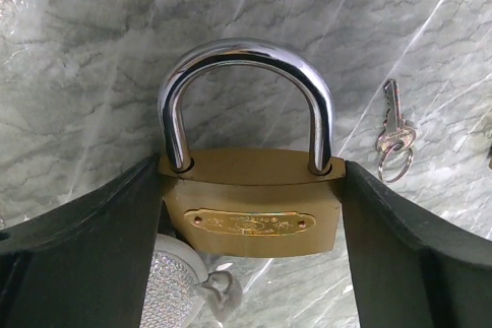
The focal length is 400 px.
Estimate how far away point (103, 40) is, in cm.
11.8
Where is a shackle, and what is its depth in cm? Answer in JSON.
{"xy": [214, 54], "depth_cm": 11.1}
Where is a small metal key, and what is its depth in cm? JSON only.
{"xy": [397, 132], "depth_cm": 18.9}
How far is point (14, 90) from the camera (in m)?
0.118
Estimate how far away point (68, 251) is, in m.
0.074
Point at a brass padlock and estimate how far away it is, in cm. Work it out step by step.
Pixel: (237, 201)
Edge pixels: (165, 149), (330, 146)
Apparent span = sqrt((330 - 165)**2 + (149 - 146)**2) = 165 px
Real span ~ 5.4 cm
Distance from the camera = focal length * real span / apparent span = 400 * 5.4 / 165 = 13.1 cm
